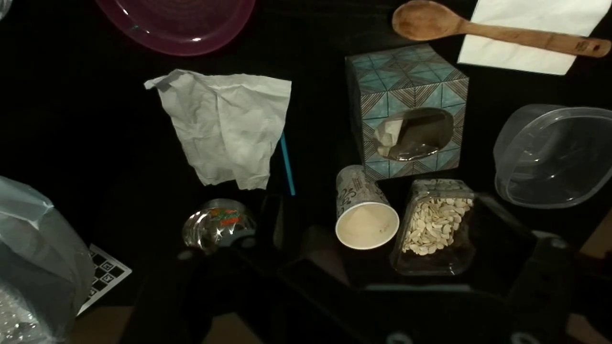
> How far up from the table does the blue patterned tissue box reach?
~0.131 m
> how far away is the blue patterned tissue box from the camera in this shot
~0.366 m
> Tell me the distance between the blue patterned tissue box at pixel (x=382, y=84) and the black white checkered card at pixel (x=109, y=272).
~0.596 m
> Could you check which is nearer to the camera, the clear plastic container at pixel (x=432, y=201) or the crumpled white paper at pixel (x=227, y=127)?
The crumpled white paper
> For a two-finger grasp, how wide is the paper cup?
~0.080 m
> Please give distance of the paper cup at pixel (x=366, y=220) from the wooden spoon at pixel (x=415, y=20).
~0.275 m
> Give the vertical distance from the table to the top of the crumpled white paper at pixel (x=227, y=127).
~0.023 m
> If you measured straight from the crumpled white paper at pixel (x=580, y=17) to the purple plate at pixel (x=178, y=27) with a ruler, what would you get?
~0.506 m
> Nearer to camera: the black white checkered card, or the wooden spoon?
The wooden spoon
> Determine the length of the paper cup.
~0.117 m
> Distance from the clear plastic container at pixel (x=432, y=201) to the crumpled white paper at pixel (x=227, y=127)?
~0.347 m
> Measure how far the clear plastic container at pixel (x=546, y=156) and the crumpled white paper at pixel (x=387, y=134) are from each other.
~0.315 m
